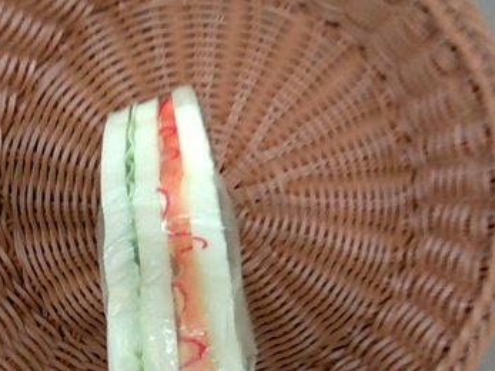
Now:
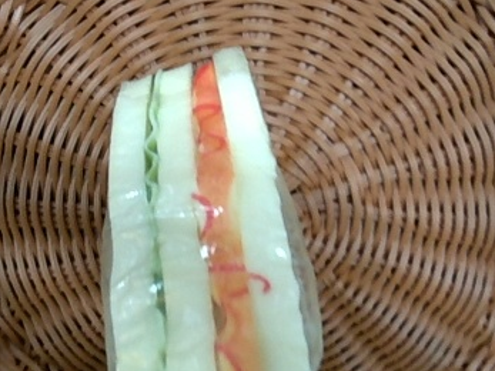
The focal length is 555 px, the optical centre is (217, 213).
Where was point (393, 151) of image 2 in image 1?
[306, 155]
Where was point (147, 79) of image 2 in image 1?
[126, 110]
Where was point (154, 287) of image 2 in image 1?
[132, 248]
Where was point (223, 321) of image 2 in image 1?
[177, 269]
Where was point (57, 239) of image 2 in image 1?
[65, 229]
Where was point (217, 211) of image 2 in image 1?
[172, 198]
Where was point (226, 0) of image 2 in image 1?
[181, 51]
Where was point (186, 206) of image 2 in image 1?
[152, 195]
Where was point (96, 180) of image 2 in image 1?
[92, 184]
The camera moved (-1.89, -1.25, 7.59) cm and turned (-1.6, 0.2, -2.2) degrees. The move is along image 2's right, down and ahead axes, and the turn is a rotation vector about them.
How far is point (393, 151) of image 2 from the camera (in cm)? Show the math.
Same point in image 1: (306, 155)
Lens distortion: small
Without the rotation = (306, 155) rotated by (1.6, -0.2, 2.2) degrees = (307, 143)
Disparity in x = 307 − 393 = -86 px
Pixels from centre = 307 − 217 = 90 px
Depth = (focal length × move right − pixels from centre × move ahead) / disparity = (555 × (-1.89) − 90 × 7.59) / (-86) = (-1048.95 − 683.1) / (-86) = -1732.05 / (-86) = 20.1 cm
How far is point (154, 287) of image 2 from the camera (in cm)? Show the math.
Same point in image 1: (132, 248)
Lens distortion: small
Without the rotation = (132, 248) rotated by (1.6, -0.2, 2.2) degrees = (129, 229)
Disparity in y = 229 − 287 = -58 px
Pixels from centre = 229 − 213 = 16 px
Depth = (focal length × move down − pixels from centre × move ahead) / disparity = (555 × (-1.25) − 16 × 7.59) / (-58) = (-693.75 − 121.44) / (-58) = -815.19 / (-58) = 14.1 cm
